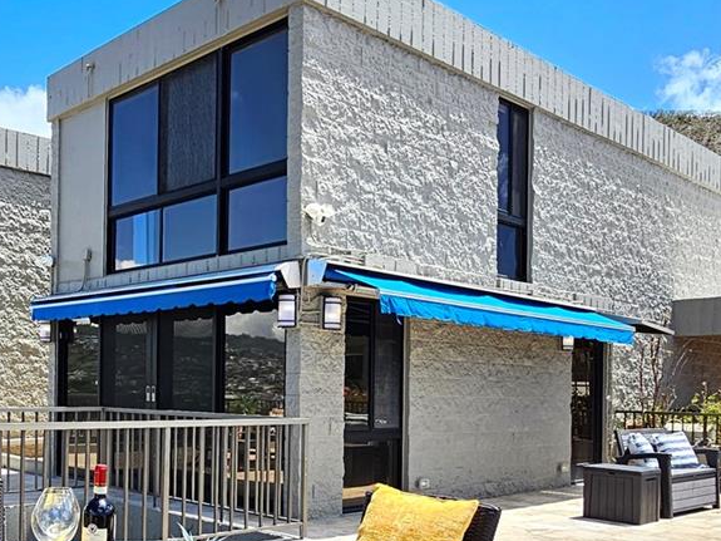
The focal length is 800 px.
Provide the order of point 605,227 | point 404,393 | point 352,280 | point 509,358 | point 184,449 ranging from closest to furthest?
point 184,449 < point 352,280 < point 404,393 < point 509,358 < point 605,227

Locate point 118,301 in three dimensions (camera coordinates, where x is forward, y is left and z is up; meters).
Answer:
(9.06, 2.82, -0.37)

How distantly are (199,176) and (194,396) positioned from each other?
2.62 m

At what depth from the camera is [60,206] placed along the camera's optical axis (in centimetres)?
1132

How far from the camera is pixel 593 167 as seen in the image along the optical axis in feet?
44.3

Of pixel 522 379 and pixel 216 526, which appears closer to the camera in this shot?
pixel 216 526

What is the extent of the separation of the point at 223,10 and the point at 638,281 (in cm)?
872

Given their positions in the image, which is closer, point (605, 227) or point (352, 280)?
point (352, 280)

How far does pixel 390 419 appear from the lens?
948 centimetres

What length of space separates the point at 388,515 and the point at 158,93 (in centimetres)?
813

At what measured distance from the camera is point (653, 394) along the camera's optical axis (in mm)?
15064

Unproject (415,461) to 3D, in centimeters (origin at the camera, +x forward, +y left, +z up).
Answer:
(951, -62, -229)

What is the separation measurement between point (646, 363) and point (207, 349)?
29.4 feet

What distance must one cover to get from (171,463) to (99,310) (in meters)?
4.21

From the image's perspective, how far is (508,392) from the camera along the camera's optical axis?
36.8 ft

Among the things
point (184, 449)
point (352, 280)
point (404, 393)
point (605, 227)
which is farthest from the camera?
point (605, 227)

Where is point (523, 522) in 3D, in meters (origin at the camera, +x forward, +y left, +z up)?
(8.85, -1.76, -2.80)

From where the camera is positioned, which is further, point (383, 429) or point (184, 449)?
point (383, 429)

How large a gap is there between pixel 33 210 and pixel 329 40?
8016mm

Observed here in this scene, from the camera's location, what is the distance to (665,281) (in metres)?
15.5

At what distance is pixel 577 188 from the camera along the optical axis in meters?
13.1

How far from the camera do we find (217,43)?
9.53 meters

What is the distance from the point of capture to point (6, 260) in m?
14.0
